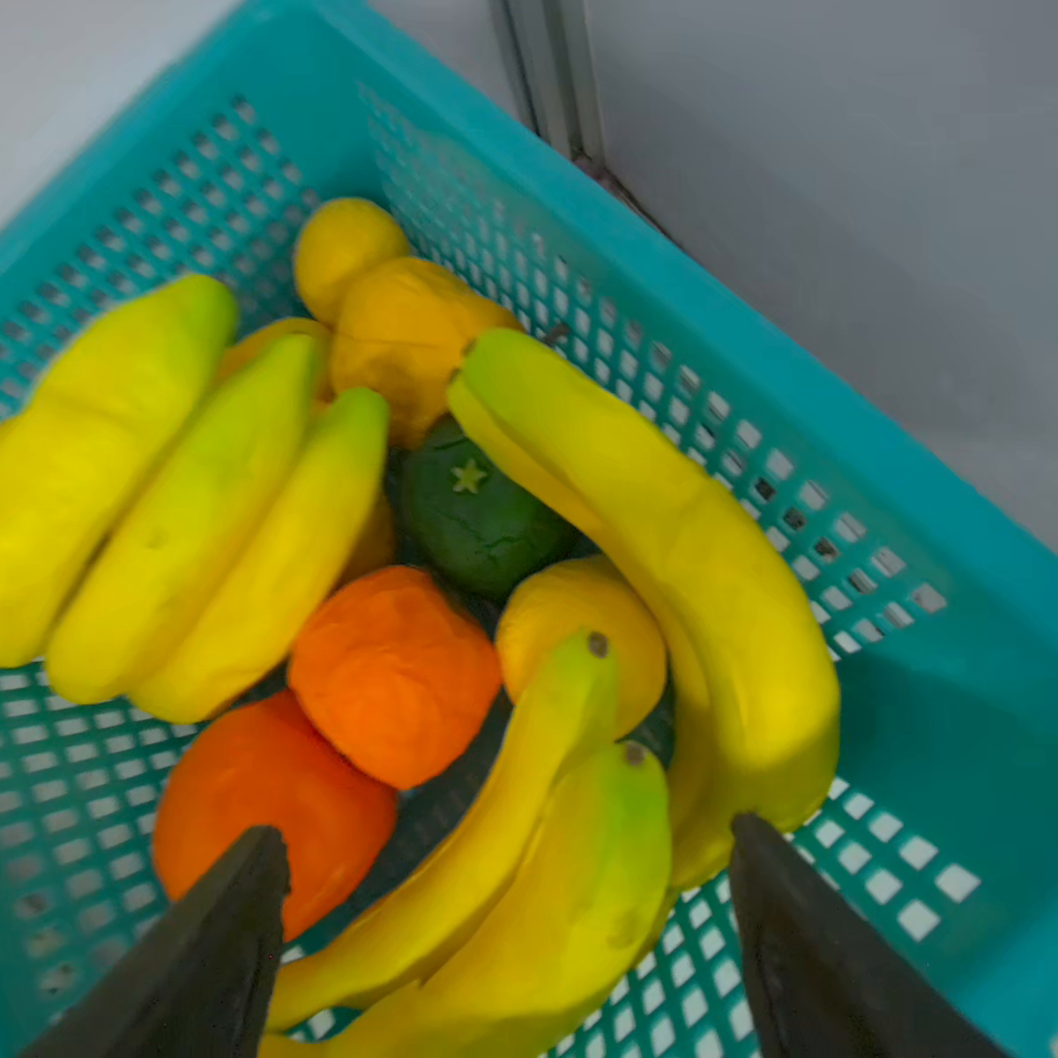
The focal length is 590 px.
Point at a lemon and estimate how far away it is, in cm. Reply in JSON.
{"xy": [353, 236], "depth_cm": 24.6}
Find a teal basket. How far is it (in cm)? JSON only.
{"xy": [1017, 824], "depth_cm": 12.2}
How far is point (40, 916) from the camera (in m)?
0.166
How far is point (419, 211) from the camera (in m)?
0.244
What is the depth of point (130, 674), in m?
0.187
